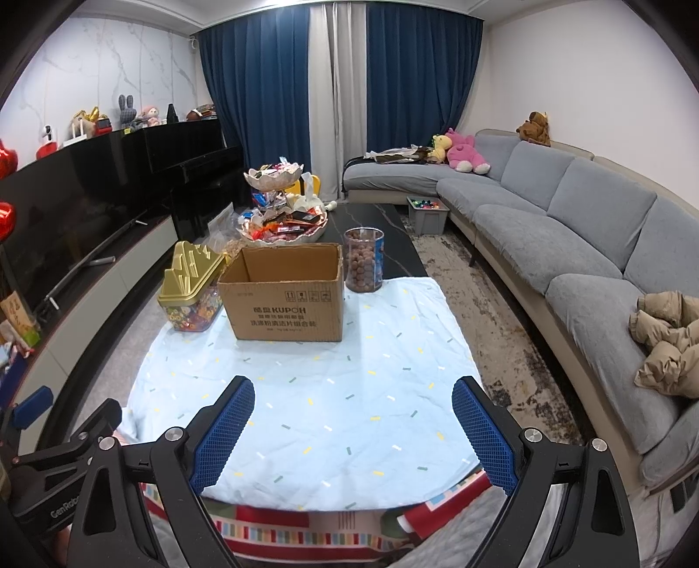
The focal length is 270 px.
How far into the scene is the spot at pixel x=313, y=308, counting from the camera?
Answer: Around 49.1 cm
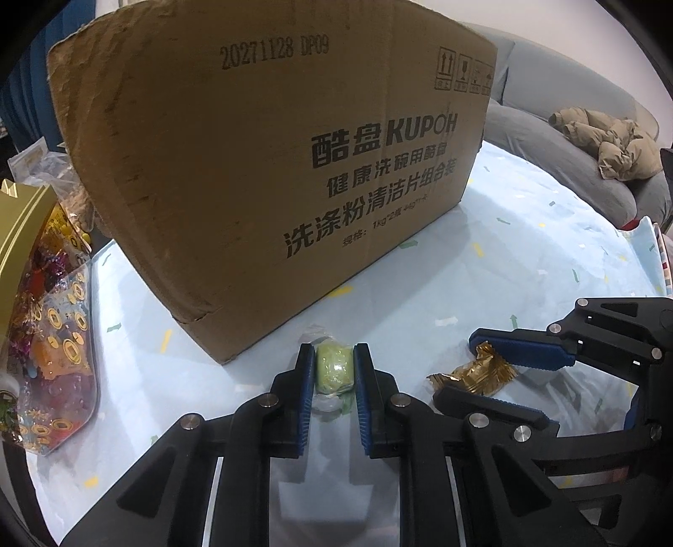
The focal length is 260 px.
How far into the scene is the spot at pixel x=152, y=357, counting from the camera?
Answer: Around 12.6 cm
